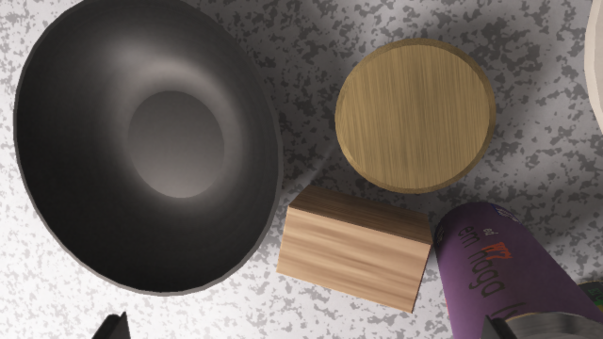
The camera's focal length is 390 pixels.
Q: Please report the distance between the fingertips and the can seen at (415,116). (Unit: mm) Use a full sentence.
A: The distance from the fingertips to the can seen at (415,116) is 141 mm.
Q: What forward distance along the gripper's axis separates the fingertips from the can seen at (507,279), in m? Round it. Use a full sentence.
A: Only counting the approach direction, the can seen at (507,279) is forward of the fingertip plane by 0.04 m.
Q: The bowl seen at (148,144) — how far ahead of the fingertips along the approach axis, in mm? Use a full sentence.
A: The forward distance from the fingertips along the tool axis to the bowl seen at (148,144) is 194 mm.
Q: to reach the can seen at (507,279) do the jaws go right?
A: Yes
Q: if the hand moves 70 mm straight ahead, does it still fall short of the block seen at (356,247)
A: Yes
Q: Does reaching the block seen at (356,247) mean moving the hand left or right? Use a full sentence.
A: To center on the block seen at (356,247), the arm must translate right.
